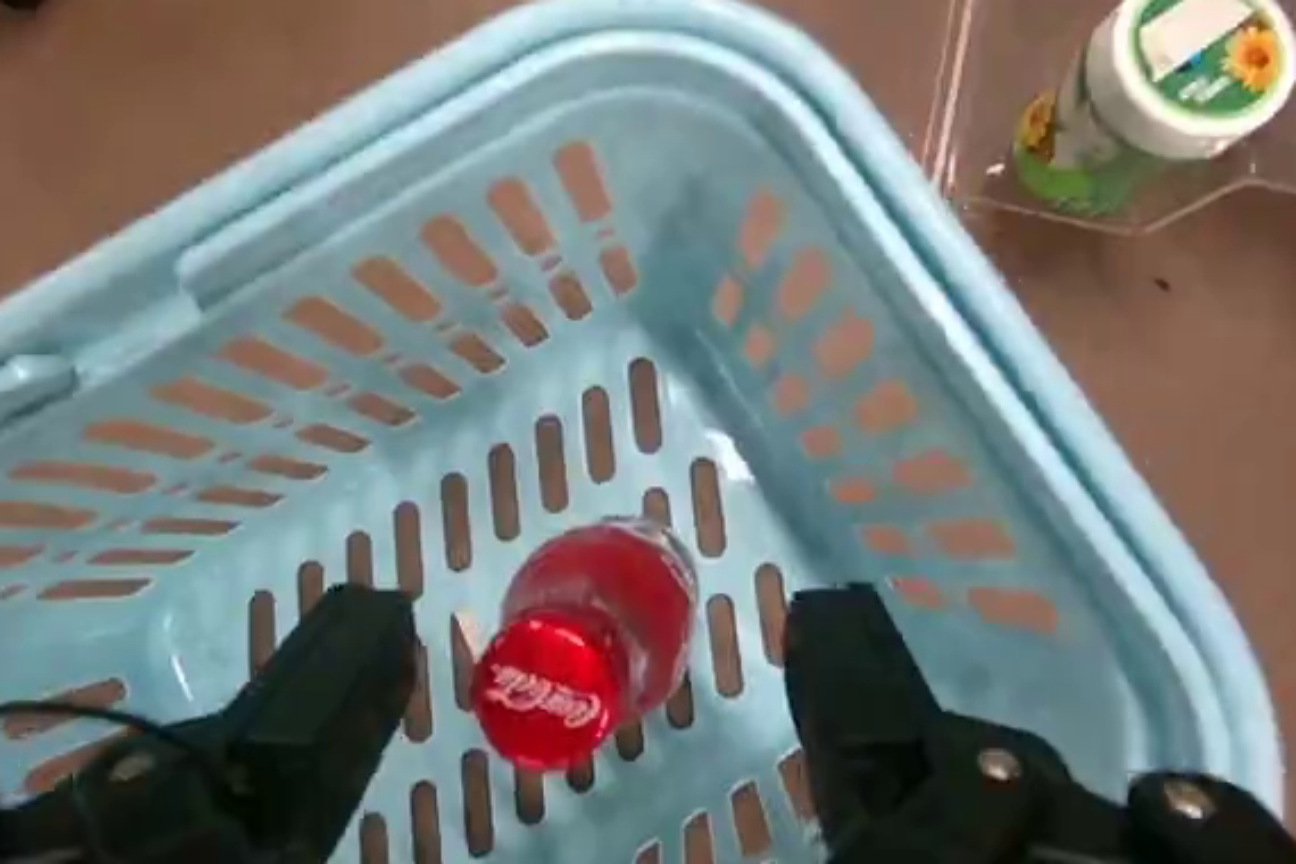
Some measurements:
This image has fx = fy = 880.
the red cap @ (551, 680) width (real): 28 mm
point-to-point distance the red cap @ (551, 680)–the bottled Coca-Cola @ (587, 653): 8 mm
